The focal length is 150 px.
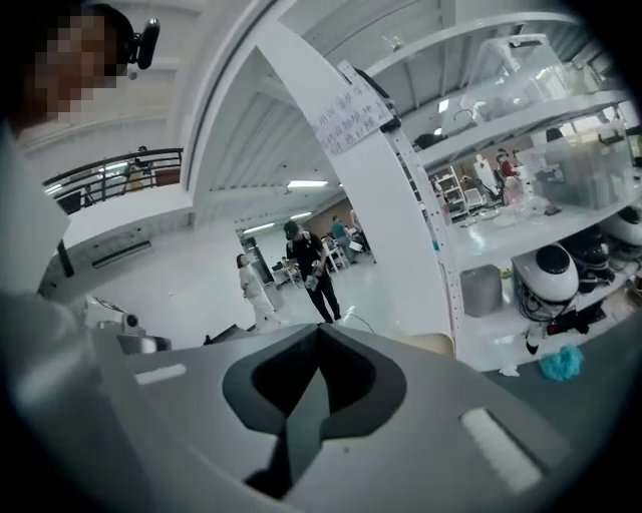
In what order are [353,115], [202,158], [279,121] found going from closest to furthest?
[353,115]
[202,158]
[279,121]

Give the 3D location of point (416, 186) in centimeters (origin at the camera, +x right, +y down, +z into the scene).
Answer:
(34.9, -23.6, 47.6)

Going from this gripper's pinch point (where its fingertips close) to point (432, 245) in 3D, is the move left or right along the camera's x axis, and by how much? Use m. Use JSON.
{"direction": "right", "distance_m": 0.386}

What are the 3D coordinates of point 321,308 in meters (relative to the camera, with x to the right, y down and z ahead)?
(0.000, 0.815, 2.089)

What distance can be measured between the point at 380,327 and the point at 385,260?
1587 mm

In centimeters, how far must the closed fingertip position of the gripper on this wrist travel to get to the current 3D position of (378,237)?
50.3

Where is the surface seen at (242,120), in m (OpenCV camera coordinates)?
(-0.914, -1.512, 1.303)

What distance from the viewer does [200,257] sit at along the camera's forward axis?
109.40 inches

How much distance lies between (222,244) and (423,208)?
390.6cm

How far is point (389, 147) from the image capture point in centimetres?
41.9

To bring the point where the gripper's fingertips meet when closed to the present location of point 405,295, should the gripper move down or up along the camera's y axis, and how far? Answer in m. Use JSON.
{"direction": "down", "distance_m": 0.124}

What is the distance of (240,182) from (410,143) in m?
2.943

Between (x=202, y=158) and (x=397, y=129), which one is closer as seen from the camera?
(x=397, y=129)

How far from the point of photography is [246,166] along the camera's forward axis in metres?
2.188

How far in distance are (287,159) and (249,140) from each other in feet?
3.249

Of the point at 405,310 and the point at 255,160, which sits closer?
the point at 405,310

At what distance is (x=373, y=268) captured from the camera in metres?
3.811

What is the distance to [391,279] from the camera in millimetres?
566

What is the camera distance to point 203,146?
1.205m

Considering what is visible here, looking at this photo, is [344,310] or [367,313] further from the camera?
[344,310]

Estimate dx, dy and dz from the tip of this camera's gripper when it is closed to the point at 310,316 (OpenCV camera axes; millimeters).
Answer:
(-210, 1224, 2730)

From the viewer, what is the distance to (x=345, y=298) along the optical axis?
2906mm

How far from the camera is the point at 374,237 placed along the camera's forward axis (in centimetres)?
55.6

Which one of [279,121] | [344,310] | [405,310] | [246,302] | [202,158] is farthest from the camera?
[246,302]

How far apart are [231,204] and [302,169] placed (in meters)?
1.834

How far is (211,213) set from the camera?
2.963 m

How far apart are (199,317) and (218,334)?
1.795 feet
